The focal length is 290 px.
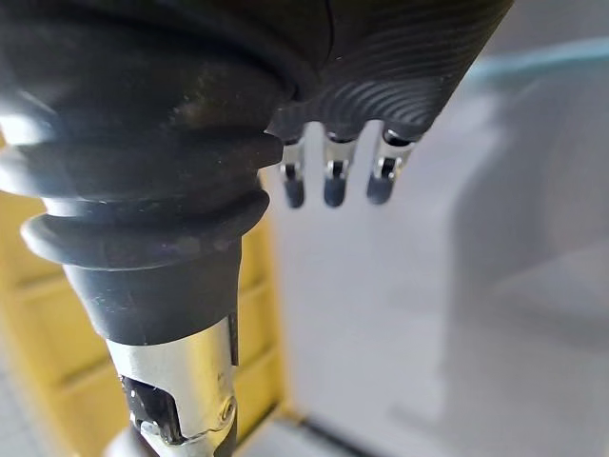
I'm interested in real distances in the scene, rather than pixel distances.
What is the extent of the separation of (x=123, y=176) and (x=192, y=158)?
0.011 m

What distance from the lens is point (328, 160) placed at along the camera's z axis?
15.8 cm

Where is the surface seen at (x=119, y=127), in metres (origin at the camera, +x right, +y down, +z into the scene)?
(-0.027, -0.017, 0.043)

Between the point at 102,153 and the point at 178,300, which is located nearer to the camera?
the point at 102,153

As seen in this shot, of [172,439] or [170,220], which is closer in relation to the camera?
[170,220]

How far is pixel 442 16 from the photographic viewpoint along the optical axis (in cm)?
6.6

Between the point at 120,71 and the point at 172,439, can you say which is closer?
the point at 120,71

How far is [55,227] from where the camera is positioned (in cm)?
5.4

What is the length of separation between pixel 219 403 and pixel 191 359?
20mm

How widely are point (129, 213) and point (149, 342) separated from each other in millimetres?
33

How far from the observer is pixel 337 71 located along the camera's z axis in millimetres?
74

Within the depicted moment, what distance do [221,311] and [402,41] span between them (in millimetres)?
79

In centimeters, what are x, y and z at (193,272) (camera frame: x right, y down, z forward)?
(-2.3, 0.7, 6.2)

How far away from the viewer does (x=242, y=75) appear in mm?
51

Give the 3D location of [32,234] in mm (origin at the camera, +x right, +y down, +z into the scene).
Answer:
(-54, -1, 58)

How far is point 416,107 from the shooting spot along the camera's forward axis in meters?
0.093

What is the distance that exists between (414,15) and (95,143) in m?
0.071

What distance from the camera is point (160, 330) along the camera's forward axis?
0.218 ft

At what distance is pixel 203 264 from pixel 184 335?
2.0 cm

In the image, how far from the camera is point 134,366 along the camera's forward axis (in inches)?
2.78

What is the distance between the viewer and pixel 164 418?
3.03 inches
